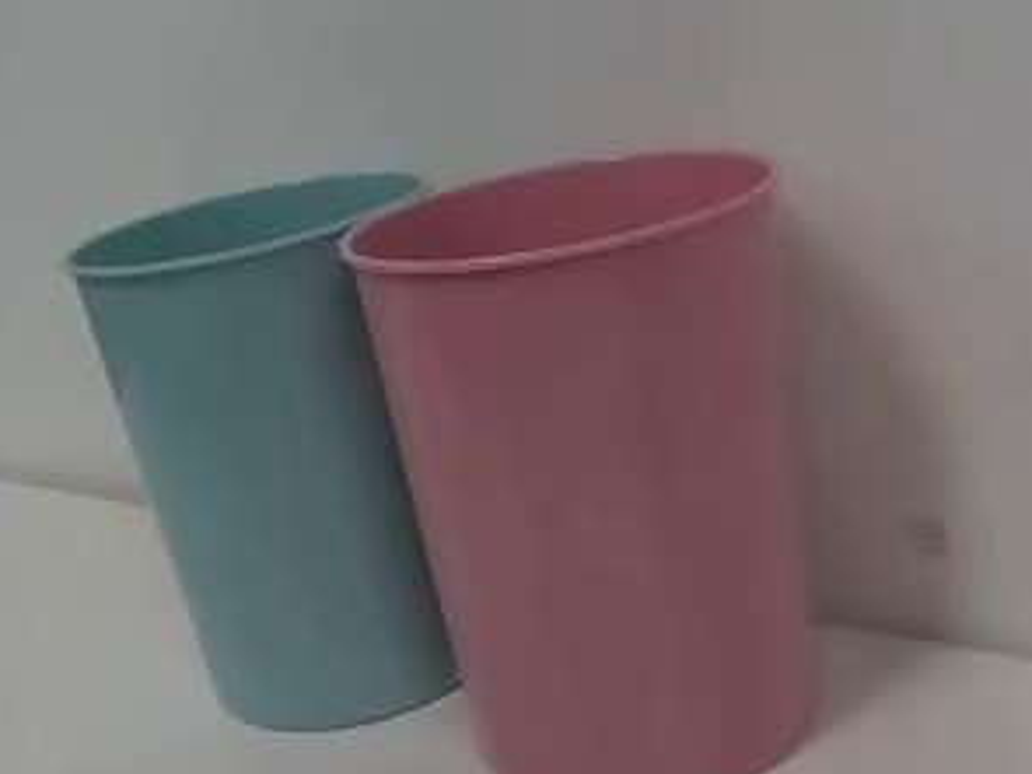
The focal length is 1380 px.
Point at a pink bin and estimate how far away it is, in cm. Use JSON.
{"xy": [596, 432], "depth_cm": 47.3}
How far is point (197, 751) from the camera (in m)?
0.633
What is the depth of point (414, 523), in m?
0.603
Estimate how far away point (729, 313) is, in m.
0.473
